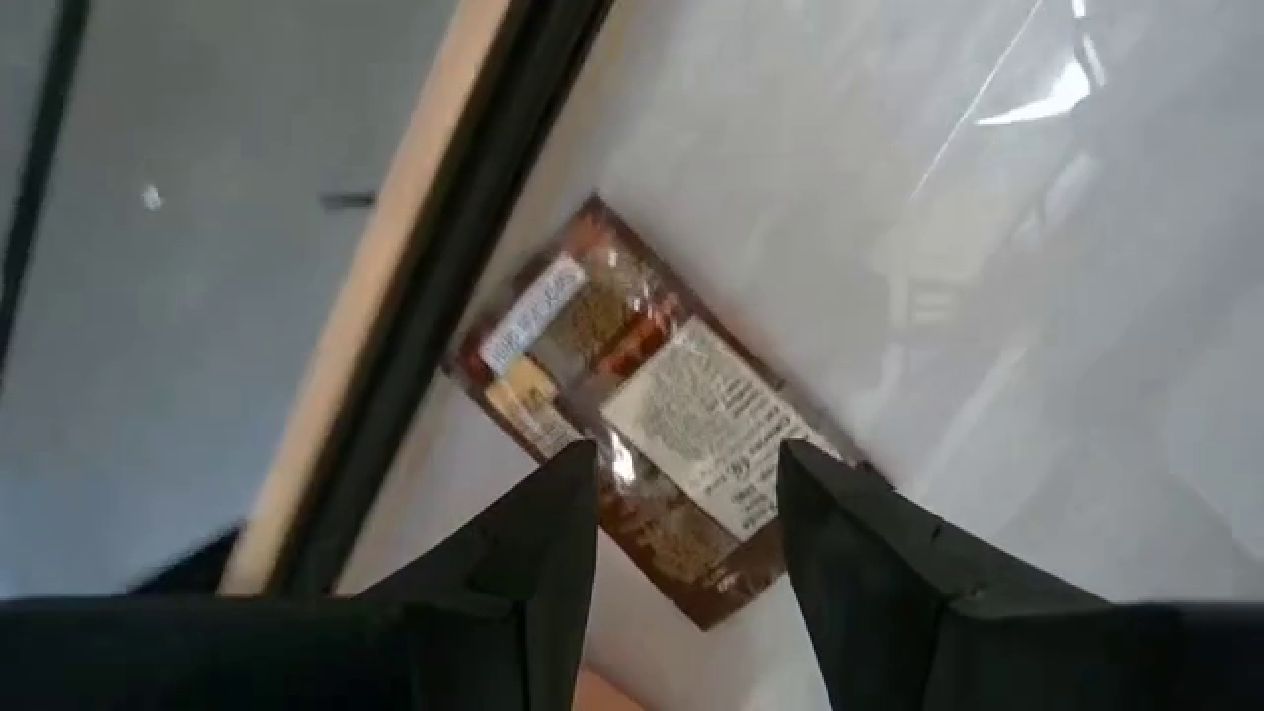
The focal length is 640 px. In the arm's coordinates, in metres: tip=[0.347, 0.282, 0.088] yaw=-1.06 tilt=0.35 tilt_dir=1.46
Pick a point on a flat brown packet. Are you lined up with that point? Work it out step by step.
Flat brown packet: pixel (662, 403)
Going straight down, the gripper lands at: (751, 387)
Error right in the image: about -0.025 m
Error up in the image: about -0.006 m
Image right, in the arm's axes = (cos(yaw), sin(yaw)) = (cos(-1.06), sin(-1.06)) = (0.489, -0.872)
Image up, in the arm's axes = (-sin(yaw), cos(yaw)) = (0.872, 0.489)
Move = error right * image right + error up * image up = -0.025 * (0.489, -0.872) + (-0.006) * (0.872, 0.489) = (-0.017, 0.019) m
Goal = tip + move = (0.347, 0.282) + (-0.017, 0.019) = (0.330, 0.301) m
Distance to move = sqrt((-0.017)^2 + 0.019^2) = 0.025 m
Lined up (within 0.02 m)? 0.025 >= 0.02, so no
